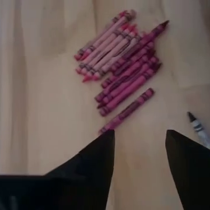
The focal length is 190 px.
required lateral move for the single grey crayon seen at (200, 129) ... Right.
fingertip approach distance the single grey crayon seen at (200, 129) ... 7.3 centimetres.
